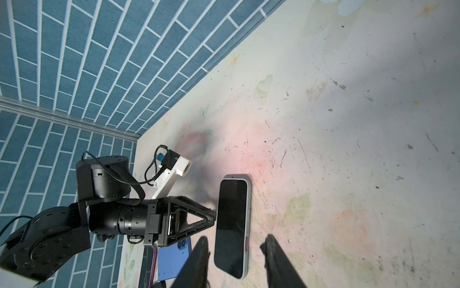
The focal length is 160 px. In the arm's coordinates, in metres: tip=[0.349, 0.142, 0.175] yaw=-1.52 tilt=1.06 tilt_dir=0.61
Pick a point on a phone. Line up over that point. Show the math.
Phone: pixel (233, 207)
Where the gripper would land: (320, 228)
Error right in the picture ≈ -0.137 m
Error up in the picture ≈ 0.028 m
Picture right, in the arm's axes = (cos(yaw), sin(yaw)) = (cos(-1.52), sin(-1.52)) = (0.051, -0.999)
Picture up, in the arm's axes = (-sin(yaw), cos(yaw)) = (0.999, 0.051)
Move = error right × picture right + error up × picture up = -0.137 × (0.051, -0.999) + 0.028 × (0.999, 0.051) = (0.021, 0.138) m
Goal = tip + move = (0.349, 0.142) + (0.021, 0.138) = (0.370, 0.280) m
Distance to move = √(0.021² + 0.138²) = 0.140 m
Lined up before moving (within 0.02 m)? 0.140 ≥ 0.02, so no
